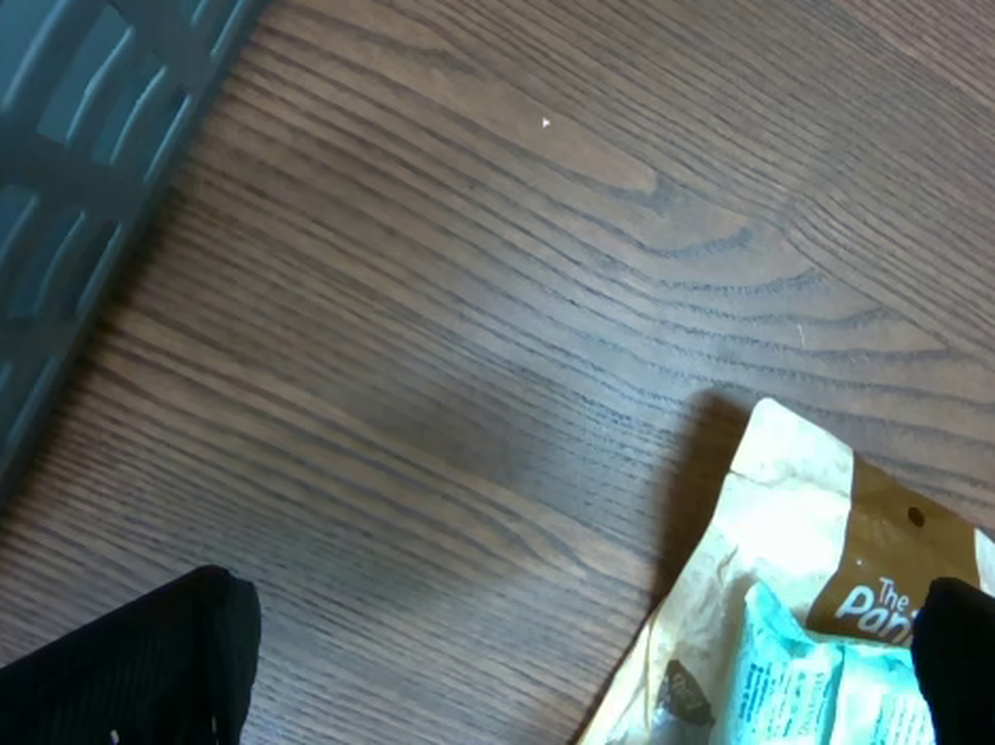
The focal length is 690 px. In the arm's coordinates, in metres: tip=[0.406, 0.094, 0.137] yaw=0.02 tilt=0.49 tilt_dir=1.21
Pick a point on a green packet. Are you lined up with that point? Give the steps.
Green packet: at (824, 690)
Spot straight below the gripper: (496, 458)
Offset right in the image ~ 0.090 m
Offset up in the image ~ -0.061 m
Image right, in the arm's axes = (cos(yaw), sin(yaw)) = (cos(0.02), sin(0.02)) = (1.000, 0.020)
Image up, in the arm's axes = (-sin(yaw), cos(yaw)) = (-0.020, 1.000)
Move = offset right * image right + offset up * image up = 0.090 * (1.000, 0.020) + (-0.061) * (-0.020, 1.000) = (0.091, -0.059) m
Target = tip + move = (0.406, 0.094) + (0.091, -0.059) = (0.497, 0.035) m
Length of the move = sqrt(0.091**2 + (-0.059)**2) = 0.108 m
Lined up (within 0.02 m)? 0.108 >= 0.02, so no
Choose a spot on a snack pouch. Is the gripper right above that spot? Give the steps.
Snack pouch: at (819, 531)
Spot straight below the gripper: (496, 458)
Offset right in the image ~ 0.099 m
Offset up in the image ~ -0.020 m
Image right, in the arm's axes = (cos(yaw), sin(yaw)) = (cos(0.02), sin(0.02)) = (1.000, 0.020)
Image up, in the arm's axes = (-sin(yaw), cos(yaw)) = (-0.020, 1.000)
Move = offset right * image right + offset up * image up = 0.099 * (1.000, 0.020) + (-0.020) * (-0.020, 1.000) = (0.099, -0.018) m
Target = tip + move = (0.406, 0.094) + (0.099, -0.018) = (0.505, 0.076) m
Length of the move = sqrt(0.099**2 + (-0.018)**2) = 0.101 m
Lined up (within 0.02 m)? 0.101 >= 0.02, so no
